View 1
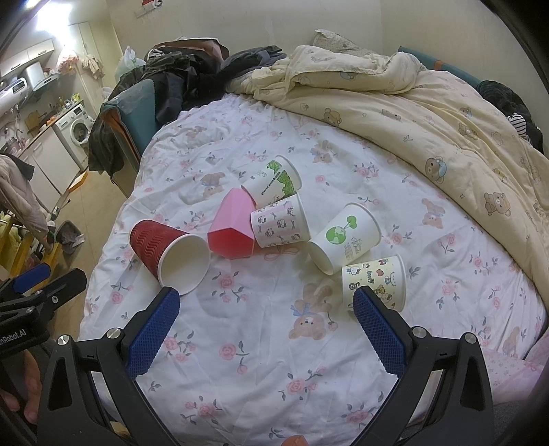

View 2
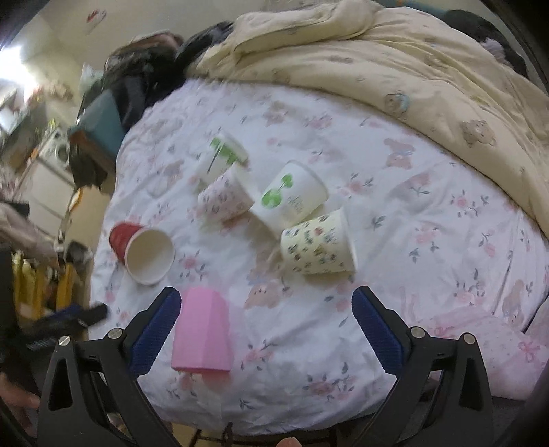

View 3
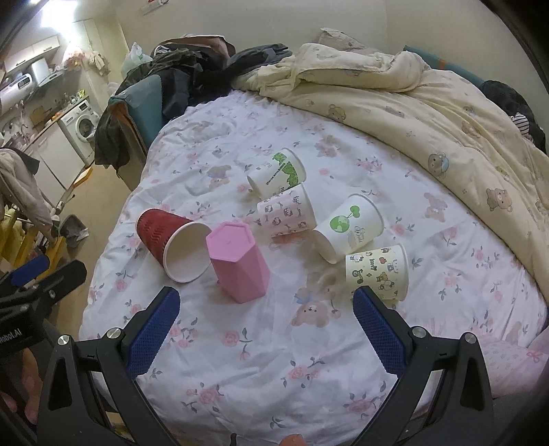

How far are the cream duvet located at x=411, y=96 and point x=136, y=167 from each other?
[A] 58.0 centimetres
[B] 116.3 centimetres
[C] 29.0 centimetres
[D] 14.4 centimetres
[B] 116.3 centimetres
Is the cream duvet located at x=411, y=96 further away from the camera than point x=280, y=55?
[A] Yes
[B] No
[B] No
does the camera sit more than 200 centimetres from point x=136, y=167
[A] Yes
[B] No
[B] No
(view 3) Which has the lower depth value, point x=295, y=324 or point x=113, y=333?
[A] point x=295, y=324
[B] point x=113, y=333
[B] point x=113, y=333
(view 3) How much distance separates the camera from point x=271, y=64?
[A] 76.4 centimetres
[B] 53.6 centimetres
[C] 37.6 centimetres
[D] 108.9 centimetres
[A] 76.4 centimetres
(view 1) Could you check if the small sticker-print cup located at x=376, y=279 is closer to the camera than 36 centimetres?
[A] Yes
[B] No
[A] Yes
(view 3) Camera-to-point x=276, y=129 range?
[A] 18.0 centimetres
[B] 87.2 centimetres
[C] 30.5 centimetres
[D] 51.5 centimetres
[D] 51.5 centimetres
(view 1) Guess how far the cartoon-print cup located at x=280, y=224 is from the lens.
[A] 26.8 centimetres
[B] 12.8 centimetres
[A] 26.8 centimetres
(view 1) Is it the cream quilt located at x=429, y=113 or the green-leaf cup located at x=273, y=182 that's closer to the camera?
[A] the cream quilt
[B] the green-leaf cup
[B] the green-leaf cup
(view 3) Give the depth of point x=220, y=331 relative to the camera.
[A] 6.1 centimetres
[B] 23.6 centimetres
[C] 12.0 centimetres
[B] 23.6 centimetres
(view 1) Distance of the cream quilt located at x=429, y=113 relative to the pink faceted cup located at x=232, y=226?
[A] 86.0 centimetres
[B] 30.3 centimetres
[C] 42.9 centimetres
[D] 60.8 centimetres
[D] 60.8 centimetres
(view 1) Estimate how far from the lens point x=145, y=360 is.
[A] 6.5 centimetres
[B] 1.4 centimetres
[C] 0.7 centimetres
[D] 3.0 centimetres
[A] 6.5 centimetres
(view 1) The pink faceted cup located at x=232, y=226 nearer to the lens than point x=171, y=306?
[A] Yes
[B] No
[B] No
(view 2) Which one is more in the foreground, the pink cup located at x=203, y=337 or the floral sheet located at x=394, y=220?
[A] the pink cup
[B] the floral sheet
[A] the pink cup
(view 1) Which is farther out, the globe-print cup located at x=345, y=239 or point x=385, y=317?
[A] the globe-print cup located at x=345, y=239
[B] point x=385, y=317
[A] the globe-print cup located at x=345, y=239
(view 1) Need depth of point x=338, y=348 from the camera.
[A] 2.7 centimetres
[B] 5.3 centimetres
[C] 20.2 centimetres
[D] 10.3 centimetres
[C] 20.2 centimetres
